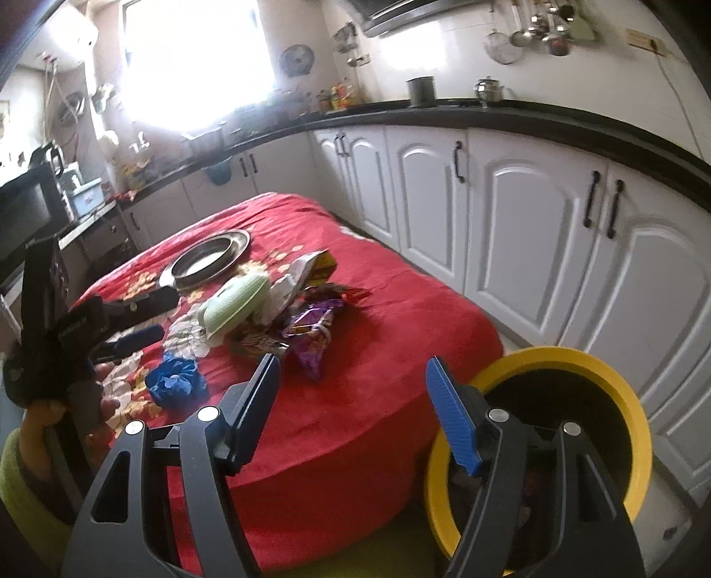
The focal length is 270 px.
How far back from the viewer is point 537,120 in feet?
1.270

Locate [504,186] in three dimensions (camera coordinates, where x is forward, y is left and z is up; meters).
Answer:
(0.584, -0.385, 0.270)

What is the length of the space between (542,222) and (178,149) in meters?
2.192

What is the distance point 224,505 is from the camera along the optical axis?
42mm

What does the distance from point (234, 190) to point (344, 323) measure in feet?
5.018

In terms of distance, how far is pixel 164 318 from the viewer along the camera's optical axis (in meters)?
0.341

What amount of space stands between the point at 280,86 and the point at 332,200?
3.700 feet

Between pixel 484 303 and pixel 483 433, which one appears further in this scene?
pixel 484 303

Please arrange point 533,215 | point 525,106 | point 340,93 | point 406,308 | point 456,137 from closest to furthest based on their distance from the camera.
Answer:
1. point 406,308
2. point 533,215
3. point 456,137
4. point 525,106
5. point 340,93

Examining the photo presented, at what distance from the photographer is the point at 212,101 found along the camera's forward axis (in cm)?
147.0

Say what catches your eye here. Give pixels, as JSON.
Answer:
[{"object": "yellow-rimmed bin", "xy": [622, 400]}]

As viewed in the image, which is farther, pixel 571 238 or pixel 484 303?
pixel 484 303

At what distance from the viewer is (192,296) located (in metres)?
0.370

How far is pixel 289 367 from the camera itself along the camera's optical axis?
0.246 meters

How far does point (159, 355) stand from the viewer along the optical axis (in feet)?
0.924

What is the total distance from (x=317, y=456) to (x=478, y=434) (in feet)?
0.494

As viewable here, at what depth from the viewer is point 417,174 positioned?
34.48 inches

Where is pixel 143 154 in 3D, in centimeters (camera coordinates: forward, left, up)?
(124.3, 141.0, 92.9)
